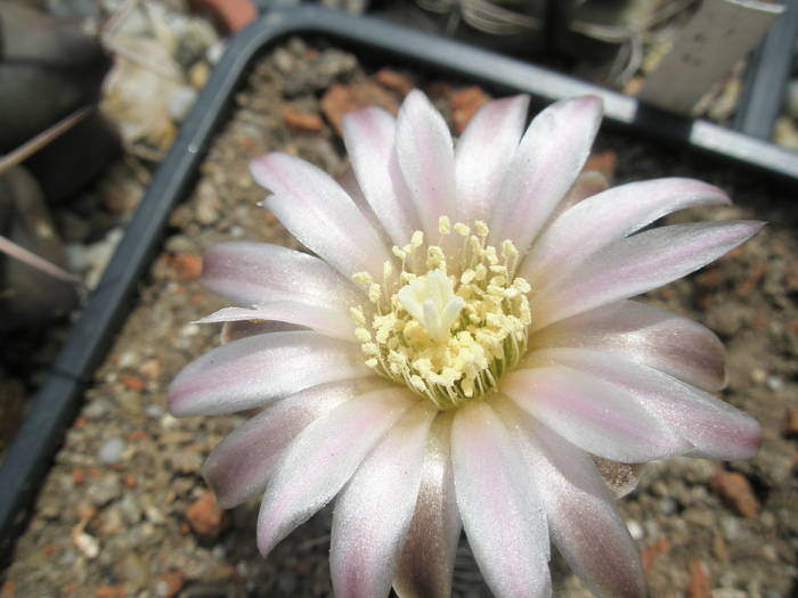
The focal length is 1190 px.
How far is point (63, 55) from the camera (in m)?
0.15
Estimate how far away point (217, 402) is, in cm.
10.2
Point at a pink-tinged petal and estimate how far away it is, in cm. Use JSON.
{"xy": [669, 403], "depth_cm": 9.6}
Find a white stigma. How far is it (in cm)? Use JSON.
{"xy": [432, 303], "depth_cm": 10.8}
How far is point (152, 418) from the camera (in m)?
0.15
